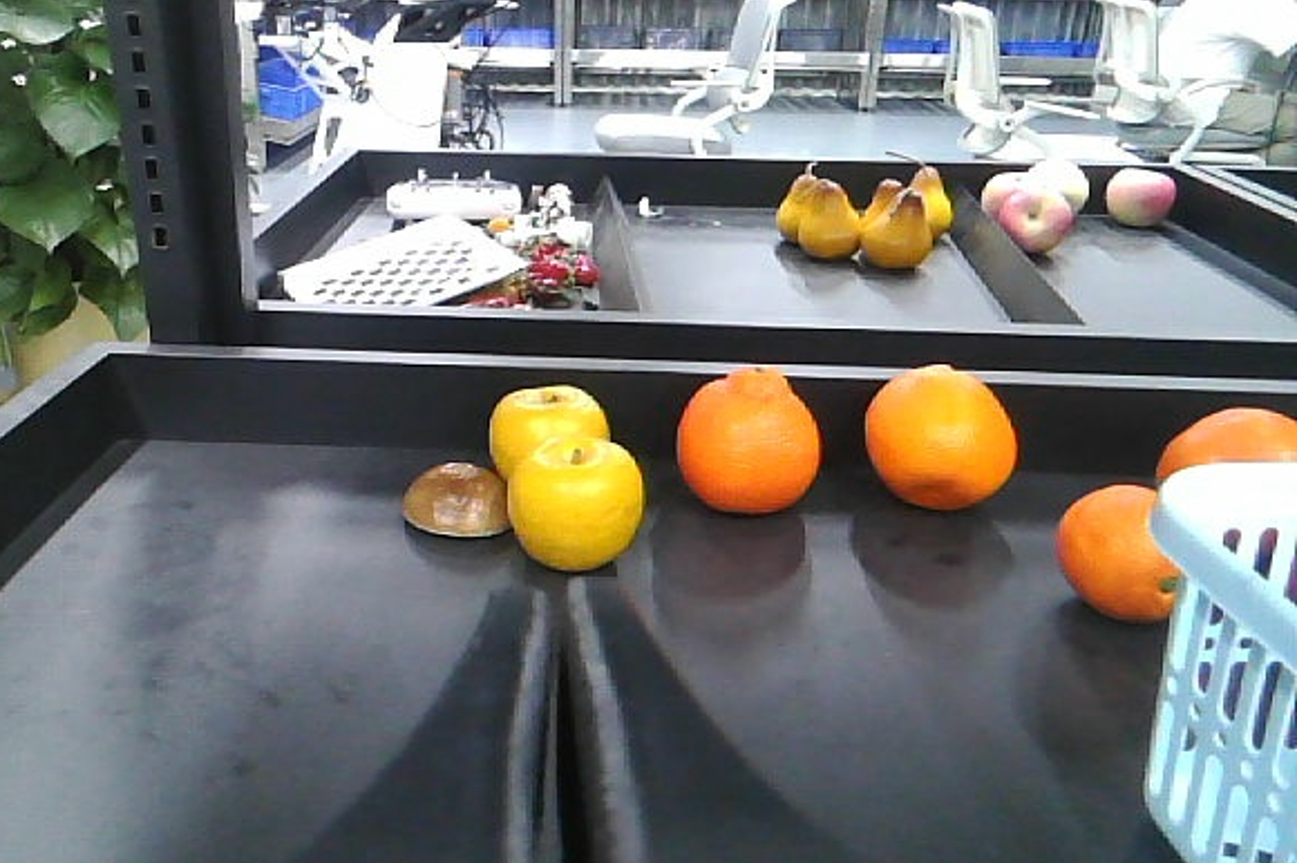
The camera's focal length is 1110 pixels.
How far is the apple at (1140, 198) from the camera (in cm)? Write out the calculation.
True size ~ 7.7 cm
Edges: (1140, 168), (1140, 226)
Apparent size = 226 - 168 = 58 px
Distance from the camera = focal length * true size / apparent size = 1110 * 7.7 / 58 = 147.4 cm
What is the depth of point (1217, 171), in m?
1.48
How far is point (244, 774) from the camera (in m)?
0.54
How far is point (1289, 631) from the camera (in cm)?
38.0
